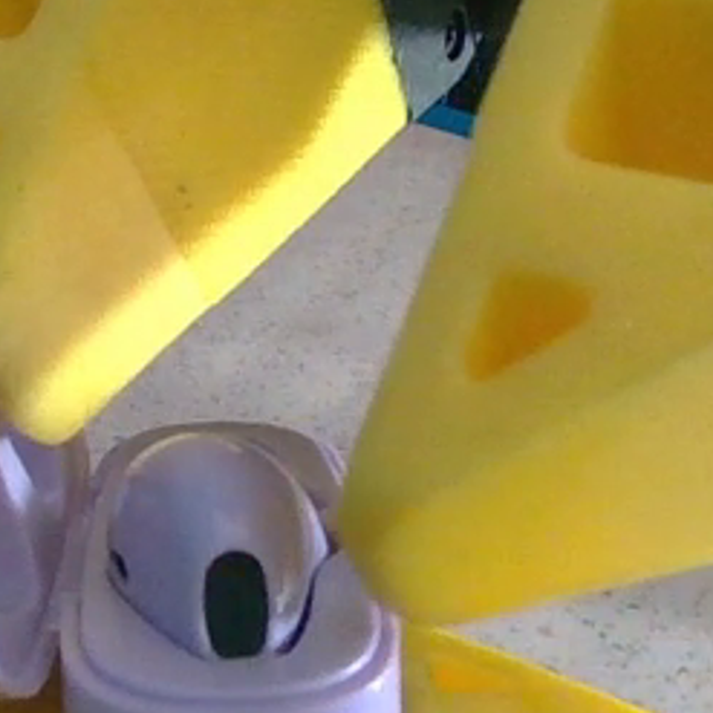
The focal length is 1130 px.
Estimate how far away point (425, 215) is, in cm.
65.3
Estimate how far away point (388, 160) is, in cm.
71.1
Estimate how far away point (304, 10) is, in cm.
9.6
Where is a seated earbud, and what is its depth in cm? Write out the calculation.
Pixel: (217, 544)
Edge pixels: (114, 510), (313, 580)
Apparent size = √((313 − 114)² + (580 − 510)²) = 211 px
Actual size ≈ 1.2 cm
Depth = focal length × actual size ÷ apparent size = 1130 × 1.2 ÷ 211 = 6.4 cm
